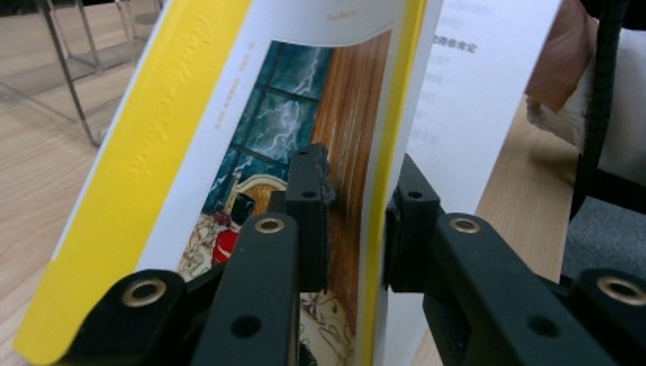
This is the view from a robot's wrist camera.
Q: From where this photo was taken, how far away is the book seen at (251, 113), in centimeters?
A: approx. 15.4 cm
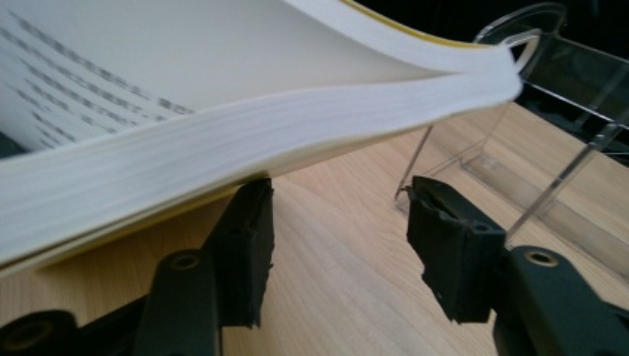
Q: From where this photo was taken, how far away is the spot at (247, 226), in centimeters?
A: approx. 7.5 cm
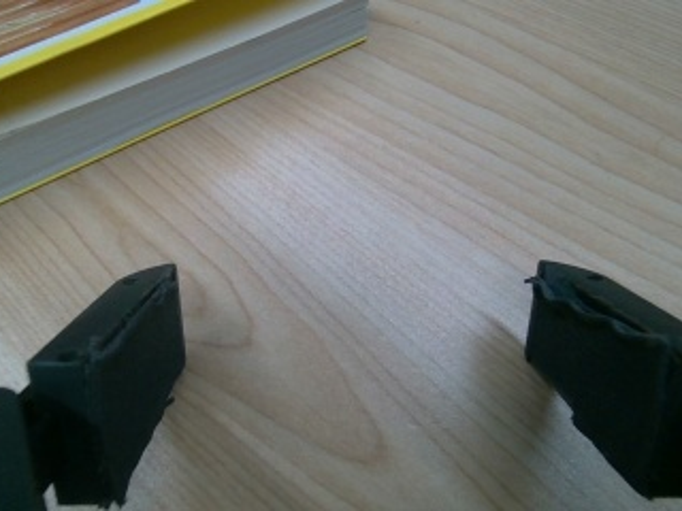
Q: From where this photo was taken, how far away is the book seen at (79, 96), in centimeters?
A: approx. 11.4 cm
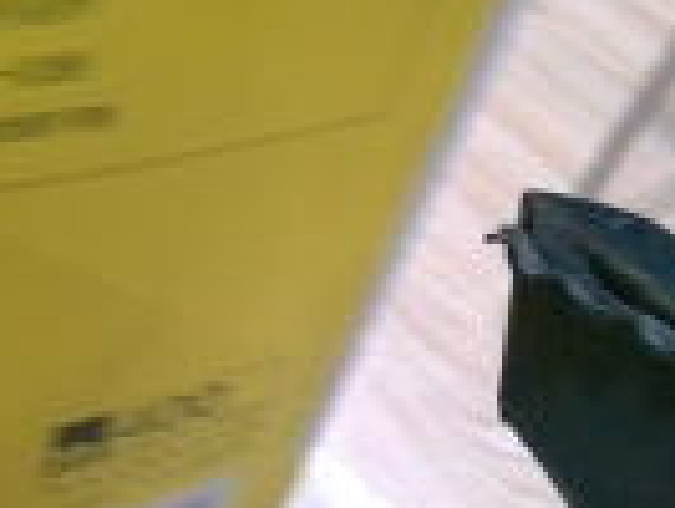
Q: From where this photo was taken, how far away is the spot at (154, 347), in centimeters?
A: approx. 14.7 cm
